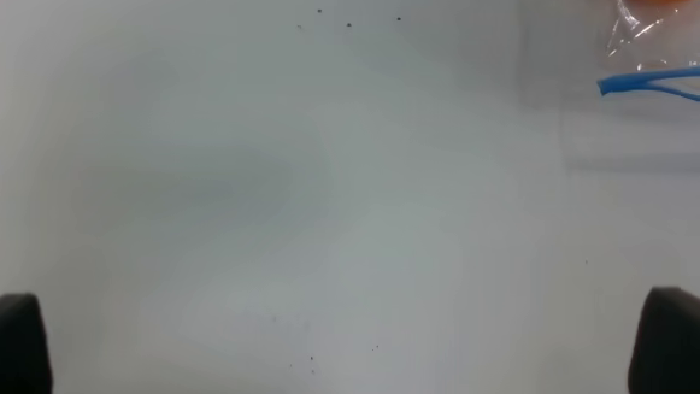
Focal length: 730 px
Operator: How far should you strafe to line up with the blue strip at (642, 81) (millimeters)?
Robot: Right by 205 millimeters
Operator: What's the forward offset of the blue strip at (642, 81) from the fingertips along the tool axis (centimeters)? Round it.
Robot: Roughly 35 centimeters
